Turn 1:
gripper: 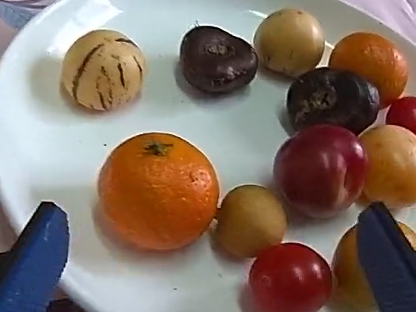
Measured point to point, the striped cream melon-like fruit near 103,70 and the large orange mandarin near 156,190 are 0.077 m apart.
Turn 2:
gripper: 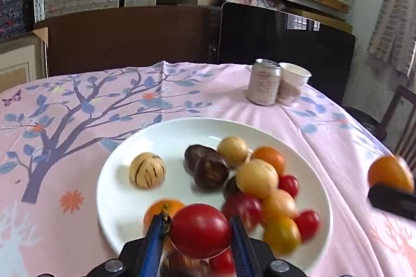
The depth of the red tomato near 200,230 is 0.103 m.
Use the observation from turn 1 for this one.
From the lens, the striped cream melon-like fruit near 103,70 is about 0.218 m away.
